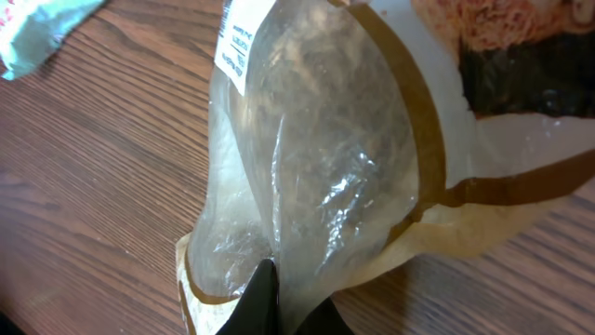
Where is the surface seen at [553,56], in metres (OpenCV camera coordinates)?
(0.084, -0.036, 0.097)

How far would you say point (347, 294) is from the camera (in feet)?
0.514

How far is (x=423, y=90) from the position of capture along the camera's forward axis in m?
0.102

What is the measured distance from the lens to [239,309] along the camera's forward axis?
0.212 feet

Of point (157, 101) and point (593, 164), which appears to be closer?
point (593, 164)

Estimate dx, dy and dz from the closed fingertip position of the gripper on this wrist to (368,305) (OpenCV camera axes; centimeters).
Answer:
(3.8, 3.6, 5.8)

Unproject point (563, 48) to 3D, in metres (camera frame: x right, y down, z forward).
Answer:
(0.087, -0.038, 0.096)

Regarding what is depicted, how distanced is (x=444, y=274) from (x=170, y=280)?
0.179 m

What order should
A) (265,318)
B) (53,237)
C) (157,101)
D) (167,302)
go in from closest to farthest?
(265,318) → (157,101) → (167,302) → (53,237)

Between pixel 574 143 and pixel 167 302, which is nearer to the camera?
pixel 574 143

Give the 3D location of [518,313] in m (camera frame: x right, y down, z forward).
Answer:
(0.093, 0.061, 0.124)

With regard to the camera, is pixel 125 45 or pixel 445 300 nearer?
pixel 445 300

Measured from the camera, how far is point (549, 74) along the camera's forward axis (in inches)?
3.82

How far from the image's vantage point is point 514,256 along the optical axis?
12.0 cm

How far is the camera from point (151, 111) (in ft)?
0.607

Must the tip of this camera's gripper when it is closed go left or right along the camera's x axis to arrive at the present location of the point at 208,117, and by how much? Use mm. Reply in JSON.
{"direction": "left", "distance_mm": 44}

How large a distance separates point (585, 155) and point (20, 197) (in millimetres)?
400

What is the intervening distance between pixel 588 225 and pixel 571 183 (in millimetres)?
18

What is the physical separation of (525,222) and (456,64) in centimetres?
6.6

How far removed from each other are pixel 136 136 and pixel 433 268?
0.188 meters

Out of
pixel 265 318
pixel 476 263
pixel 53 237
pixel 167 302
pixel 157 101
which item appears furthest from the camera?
pixel 53 237

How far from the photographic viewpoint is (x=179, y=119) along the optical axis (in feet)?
0.581

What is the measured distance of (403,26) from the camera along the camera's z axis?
0.108m

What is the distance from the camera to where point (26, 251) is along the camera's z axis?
11.92 inches

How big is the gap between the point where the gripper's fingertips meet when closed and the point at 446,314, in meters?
0.088

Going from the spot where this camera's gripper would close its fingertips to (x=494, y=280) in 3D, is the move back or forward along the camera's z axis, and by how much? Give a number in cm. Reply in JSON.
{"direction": "forward", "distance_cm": 3.0}

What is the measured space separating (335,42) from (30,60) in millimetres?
208
